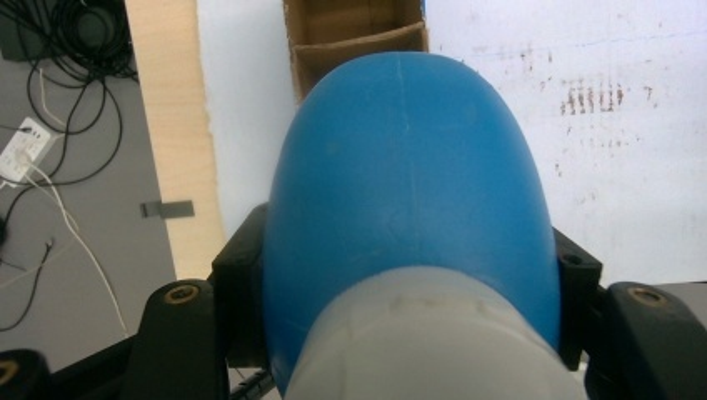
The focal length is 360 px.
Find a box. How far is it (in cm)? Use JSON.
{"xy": [339, 29], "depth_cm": 41.4}
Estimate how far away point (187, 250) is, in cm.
49.2
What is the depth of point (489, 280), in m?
0.07
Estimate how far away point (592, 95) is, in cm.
42.2
